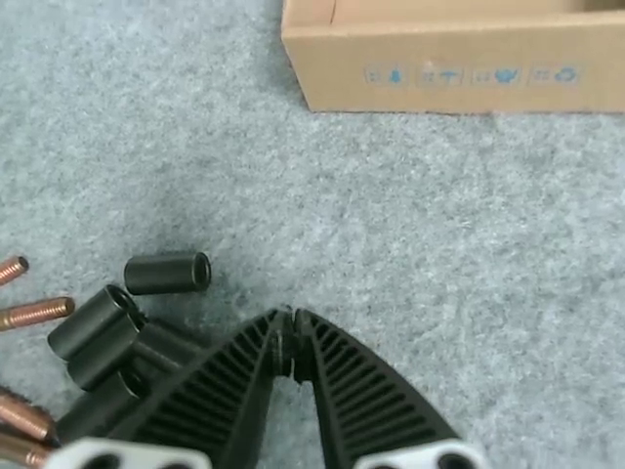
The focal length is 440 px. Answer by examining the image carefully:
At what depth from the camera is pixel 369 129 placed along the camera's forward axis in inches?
8.42

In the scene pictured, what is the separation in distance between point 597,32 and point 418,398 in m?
0.143

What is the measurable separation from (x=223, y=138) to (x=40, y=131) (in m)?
0.121

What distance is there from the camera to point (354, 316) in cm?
18.1

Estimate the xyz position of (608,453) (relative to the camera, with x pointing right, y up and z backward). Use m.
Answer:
(0.096, -0.073, -0.147)

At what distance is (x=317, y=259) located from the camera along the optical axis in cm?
19.4

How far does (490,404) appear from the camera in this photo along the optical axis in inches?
6.27

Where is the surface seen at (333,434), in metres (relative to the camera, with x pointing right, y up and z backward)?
(0.002, -0.038, -0.085)

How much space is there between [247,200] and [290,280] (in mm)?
48

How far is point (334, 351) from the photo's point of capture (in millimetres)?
112

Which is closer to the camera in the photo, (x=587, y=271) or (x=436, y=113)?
(x=587, y=271)

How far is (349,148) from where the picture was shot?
21.2cm

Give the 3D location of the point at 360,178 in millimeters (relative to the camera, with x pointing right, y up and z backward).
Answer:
(17, 26, -205)

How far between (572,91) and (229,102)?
0.165 meters

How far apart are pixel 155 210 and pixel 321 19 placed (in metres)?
0.128

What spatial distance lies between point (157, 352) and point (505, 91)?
18.1cm

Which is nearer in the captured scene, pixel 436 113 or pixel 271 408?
pixel 271 408

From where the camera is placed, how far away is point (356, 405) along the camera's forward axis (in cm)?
9.2

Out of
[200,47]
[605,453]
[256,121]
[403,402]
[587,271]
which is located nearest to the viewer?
[403,402]

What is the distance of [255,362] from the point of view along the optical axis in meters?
0.105

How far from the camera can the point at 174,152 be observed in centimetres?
23.4

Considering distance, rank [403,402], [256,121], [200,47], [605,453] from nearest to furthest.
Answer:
[403,402]
[605,453]
[256,121]
[200,47]

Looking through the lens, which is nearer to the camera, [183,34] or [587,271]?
[587,271]
